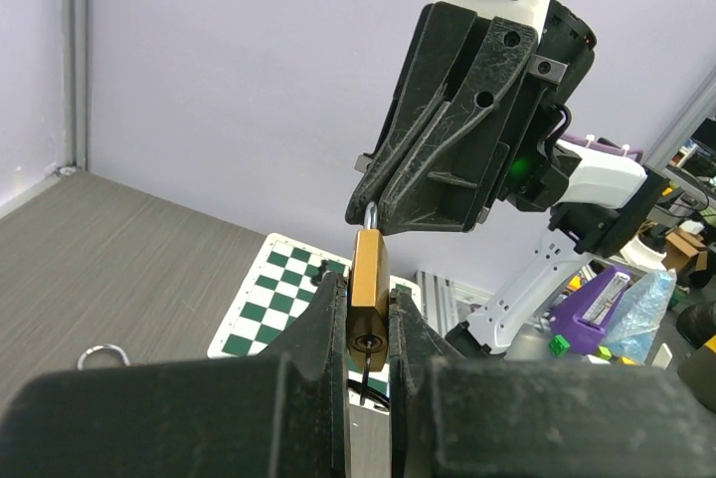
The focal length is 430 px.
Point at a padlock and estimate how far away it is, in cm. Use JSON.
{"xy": [367, 324], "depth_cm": 11.9}
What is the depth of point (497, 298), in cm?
62.5
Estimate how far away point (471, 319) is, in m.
0.653
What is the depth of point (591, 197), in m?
0.452
